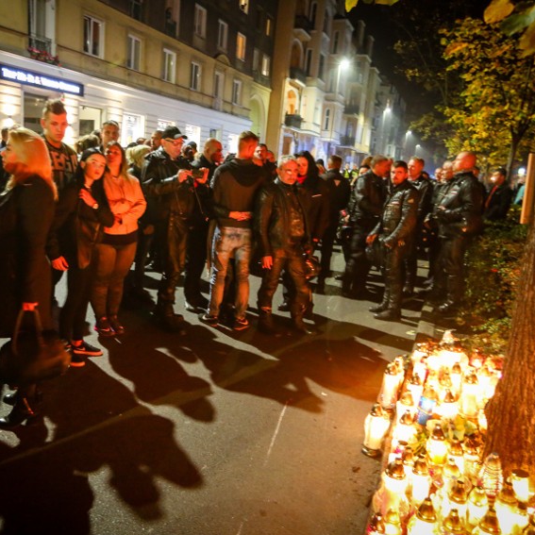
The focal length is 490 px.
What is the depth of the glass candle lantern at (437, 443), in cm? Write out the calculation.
Edges: (440, 426), (435, 465)
Real size ≈ 23.7 cm
Size in the image = sqrt((440 - 435)^2 + (465 - 426)^2) = 39 px
Distance = focal length * real size / size in the image = 490 * 23.7 / 39 = 297.8 cm
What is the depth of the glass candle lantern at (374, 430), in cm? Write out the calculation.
Edges: (382, 406), (366, 455)
Real size ≈ 38.1 cm
Size in the image = sqrt((382 - 366)^2 + (455 - 406)^2) = 52 px
Distance = focal length * real size / size in the image = 490 * 38.1 / 52 = 359.0 cm
